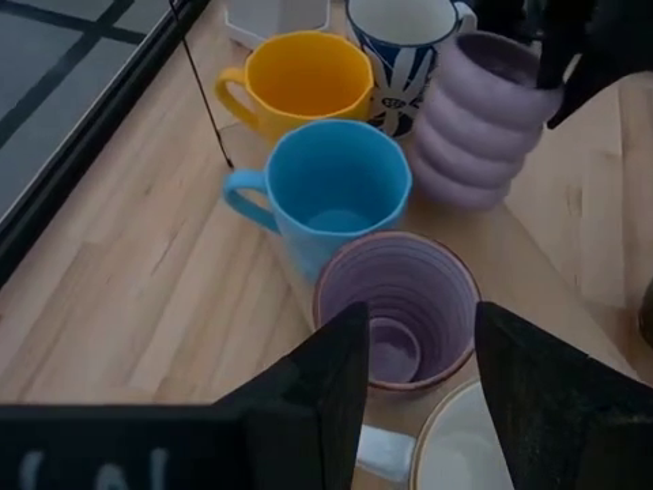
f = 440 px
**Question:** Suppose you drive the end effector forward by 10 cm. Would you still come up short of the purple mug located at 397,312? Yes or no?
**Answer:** Yes.

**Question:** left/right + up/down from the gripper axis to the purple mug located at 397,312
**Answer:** 0.5 cm left, 8.9 cm down.

